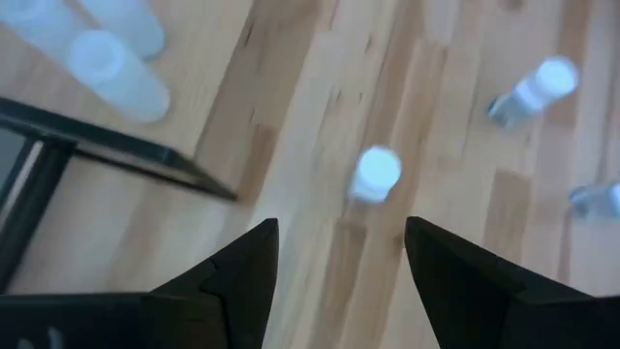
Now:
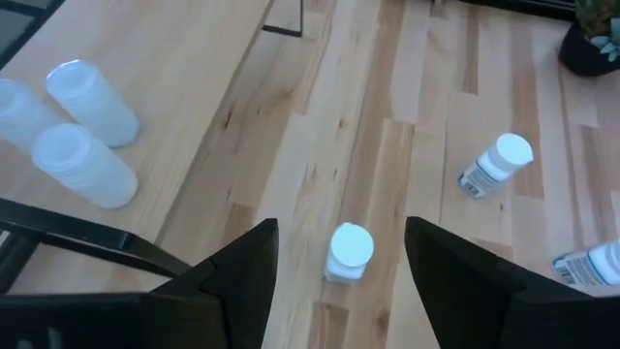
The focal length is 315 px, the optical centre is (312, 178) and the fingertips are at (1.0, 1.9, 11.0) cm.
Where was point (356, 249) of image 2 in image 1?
[382, 174]
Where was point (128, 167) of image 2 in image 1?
[158, 81]
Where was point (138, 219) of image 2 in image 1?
[173, 135]
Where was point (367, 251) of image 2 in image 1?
[392, 177]
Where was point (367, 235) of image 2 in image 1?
[393, 161]
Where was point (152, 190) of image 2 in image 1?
[185, 106]
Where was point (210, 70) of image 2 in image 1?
out of view
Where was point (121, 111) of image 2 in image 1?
[146, 17]
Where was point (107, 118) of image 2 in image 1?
[132, 25]
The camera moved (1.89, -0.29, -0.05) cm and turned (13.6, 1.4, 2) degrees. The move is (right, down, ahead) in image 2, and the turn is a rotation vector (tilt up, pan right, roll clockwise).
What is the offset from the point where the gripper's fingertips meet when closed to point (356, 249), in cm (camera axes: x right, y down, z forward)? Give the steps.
Match in image 1: (382, 174)
Lens distortion: small
Without the rotation = (382, 174) rotated by (-13.6, -1.4, -2) degrees = (377, 247)
Parallax in x = 377 − 356 = 21 px
Pixels from centre = 377 − 312 = 65 px
Depth = (focal length × move right − pixels from centre × move ahead) ÷ parallax = (315 × 1.89 − 65 × (-0.05)) ÷ 21 = (595.35 − (-3.25)) ÷ 21 = 598.6 ÷ 21 = 28.5 cm
Right of the camera = (x − centre x) × depth ÷ focal length = (356 − 312) × 28.5 ÷ 315 = 4.0 cm
Down from the camera = (y − centre y) × depth ÷ focal length = (249 − 178) × 28.5 ÷ 315 = 6.4 cm
From the fingertips = (right, down, depth) − fingertips = (4.0, 6.4, 28.5) − (1.0, 1.9, 11.0) = (3.0, 4.5, 17.5) cm
If I closed now, would that point be between the fingertips? no
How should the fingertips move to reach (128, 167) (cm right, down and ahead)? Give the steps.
Match in image 1: (158, 81)
Lens distortion: small
Without the rotation = (158, 81) rotated by (-13.6, -1.4, -2) degrees = (153, 163)
Parallax in x = 153 − 128 = 25 px
Pixels from centre = 153 − 312 = -159 px
Depth = (focal length × move right − pixels from centre × move ahead) ÷ parallax = (315 × 1.89 − (-159) × (-0.05)) ÷ 25 = (595.35 − 7.95) ÷ 25 = 587.4 ÷ 25 = 23.5 cm
Right of the camera ≈ -13.9 cm
Down from the camera ≈ -0.8 cm
From the fingertips = (right, down, depth) − fingertips = (-13.9, -0.8, 23.5) − (1.0, 1.9, 11.0) = (-14.9, -2.7, 12.5) cm
If I closed now, would that point be between the fingertips? no
